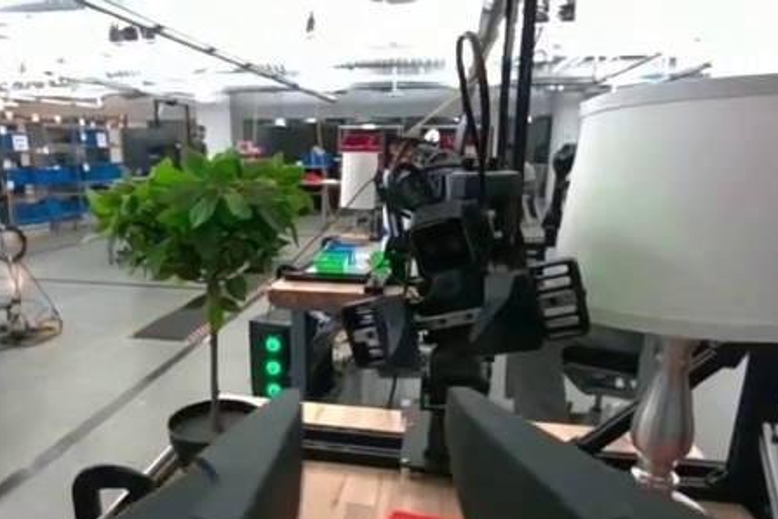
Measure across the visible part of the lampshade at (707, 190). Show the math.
Actual size ≈ 20.5 cm
Endpoints: (704, 338), (710, 78)
Apparent size = √((710 − 704)² + (338 − 78)²) = 260 px
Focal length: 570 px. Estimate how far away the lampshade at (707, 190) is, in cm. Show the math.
Distance from the camera = focal length × actual size / apparent size = 570 × 20.5 / 260 = 44.9 cm
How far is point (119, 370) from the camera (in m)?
3.458
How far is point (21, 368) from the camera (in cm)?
350.6
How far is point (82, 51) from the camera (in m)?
5.415
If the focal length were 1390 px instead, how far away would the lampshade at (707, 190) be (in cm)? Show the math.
Distance from the camera = focal length × actual size / apparent size = 1390 × 20.5 / 260 = 109.6 cm
